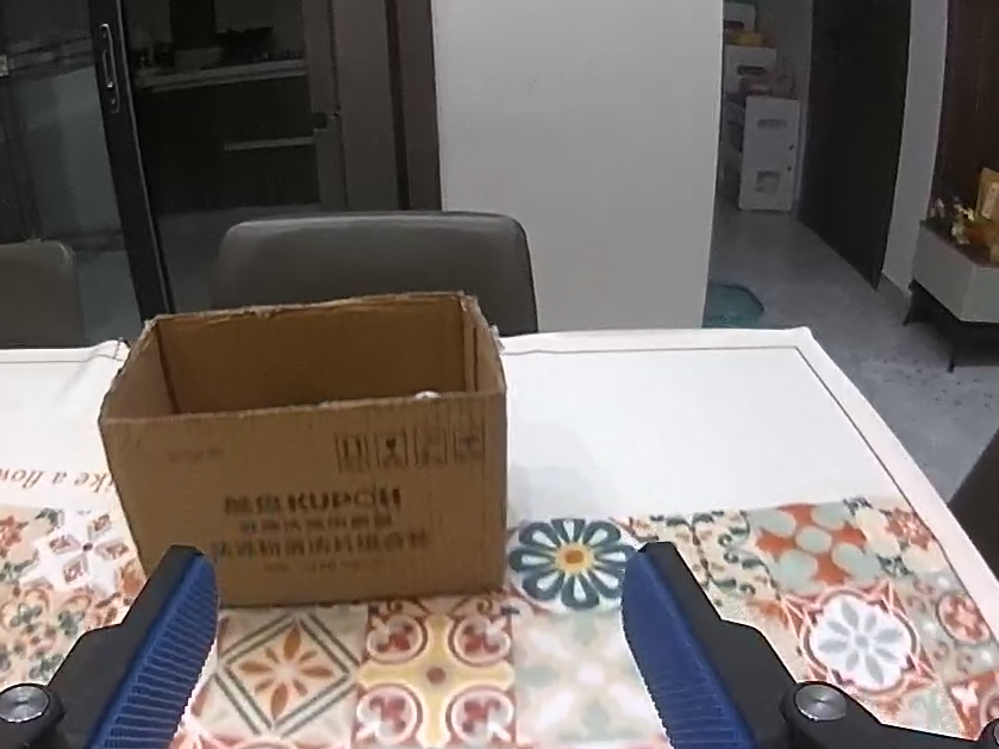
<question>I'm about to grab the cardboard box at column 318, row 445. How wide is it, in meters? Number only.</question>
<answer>0.227</answer>
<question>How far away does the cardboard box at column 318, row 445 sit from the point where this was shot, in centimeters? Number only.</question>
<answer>39.5</answer>
